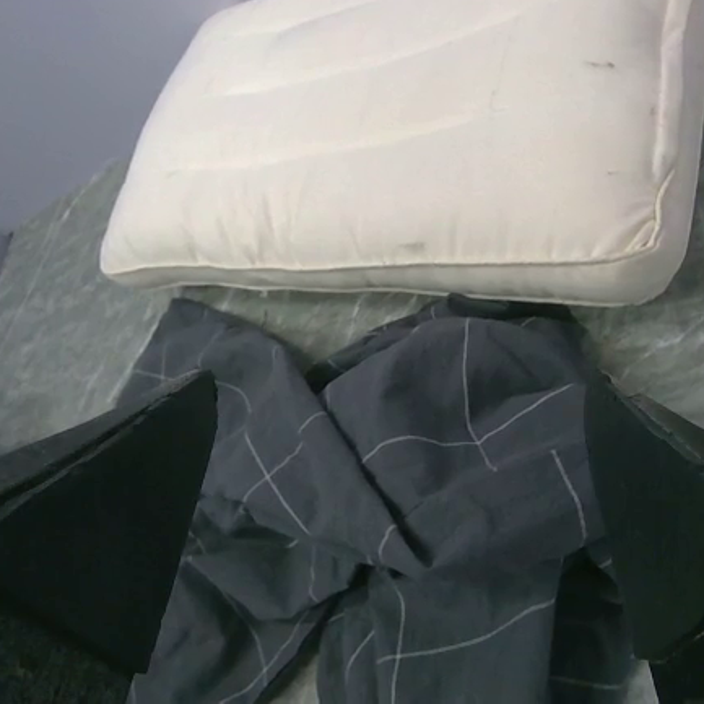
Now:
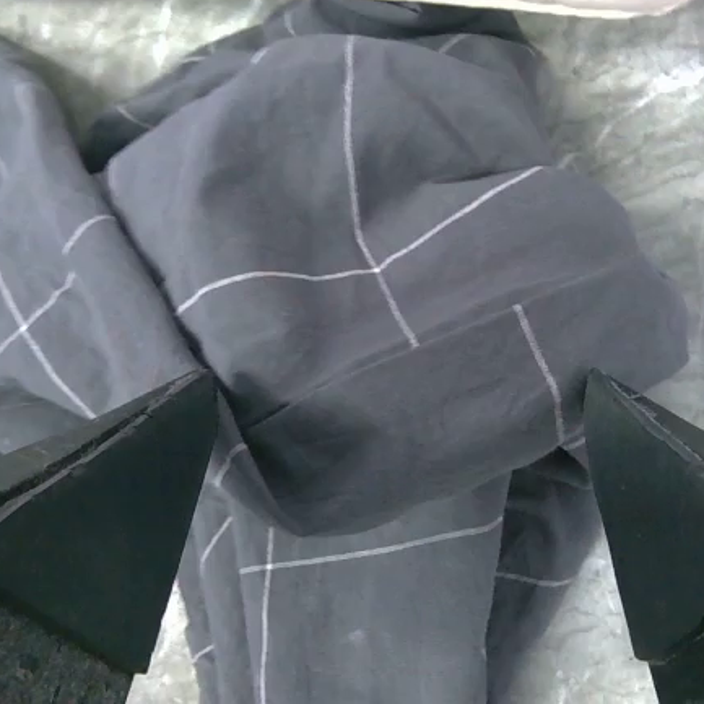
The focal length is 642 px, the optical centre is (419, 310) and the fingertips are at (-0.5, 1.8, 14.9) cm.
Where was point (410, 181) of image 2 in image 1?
[500, 395]
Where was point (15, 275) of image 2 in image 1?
[263, 448]
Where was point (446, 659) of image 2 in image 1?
out of view
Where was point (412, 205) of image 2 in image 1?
[500, 409]
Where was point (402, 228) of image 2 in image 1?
[494, 420]
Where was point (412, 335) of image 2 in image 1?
[494, 467]
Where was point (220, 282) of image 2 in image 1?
[389, 440]
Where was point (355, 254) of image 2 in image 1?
[465, 434]
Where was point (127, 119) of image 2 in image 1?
[332, 366]
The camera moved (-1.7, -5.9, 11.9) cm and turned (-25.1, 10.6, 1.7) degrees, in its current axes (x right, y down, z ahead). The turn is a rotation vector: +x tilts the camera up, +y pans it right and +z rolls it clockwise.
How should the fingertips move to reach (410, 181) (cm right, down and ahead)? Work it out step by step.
Match in image 1: (500, 395)
Lens distortion: small
Corrected for the turn = (500, 395) rotated by (25.1, -10.6, -1.7) degrees = (378, 106)
Parallax in y = 106 - 181 = -75 px
Pixels from centre = 106 - 310 = -204 px
Depth = (focal length * move down - pixels from centre * move ahead) / parallax = (642 * (-5.9) - (-204) * 11.9) / (-75) = (-3787.8 - (-2427.6)) / (-75) = -1360.2 / (-75) = 18.1 cm
Right of the camera = (x - centre x) * depth / focal length = (410 - 419) * 18.1 / 642 = -0.3 cm
Down from the camera = (y - centre y) * depth / focal length = (181 - 310) * 18.1 / 642 = -3.6 cm
From the fingertips = (right, down, depth) - fingertips = (-0.3, -3.6, 18.1) - (-0.5, 1.8, 14.9) = (0.2, -5.4, 3.2) cm
Between the fingers? no
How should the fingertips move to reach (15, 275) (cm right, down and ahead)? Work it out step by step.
Match in image 1: (263, 448)
Lens distortion: small
Corrected for the turn = (263, 448) rotated by (25.1, -10.6, -1.7) degrees = (128, 168)
Parallax in x = 128 - 15 = 113 px
Pixels from centre = 128 - 419 = -291 px
Depth = (focal length * move right - pixels from centre * move ahead) / parallax = (642 * (-1.7) - (-291) * 11.9) / 113 = (-1091.4 - (-3462.9)) / 113 = 2371.5 / 113 = 21.0 cm
Right of the camera: about -13.4 cm
Down from the camera: about -1.2 cm
From the fingertips = (right, down, depth) - fingertips = (-13.4, -1.2, 21.0) - (-0.5, 1.8, 14.9) = (-12.9, -3.0, 6.1) cm
Between the fingers? no
